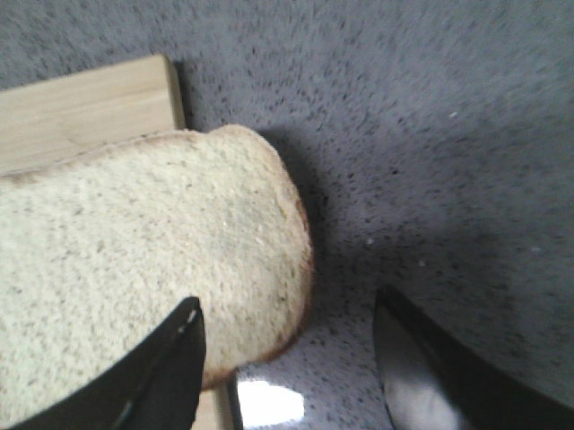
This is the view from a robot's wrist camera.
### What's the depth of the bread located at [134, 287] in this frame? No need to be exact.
187 mm

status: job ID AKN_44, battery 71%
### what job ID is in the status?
The job ID is AKN_44.

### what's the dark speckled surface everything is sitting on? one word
Countertop

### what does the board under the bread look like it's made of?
It looks like it's made of wood.

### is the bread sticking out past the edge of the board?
Yes, it overhangs.

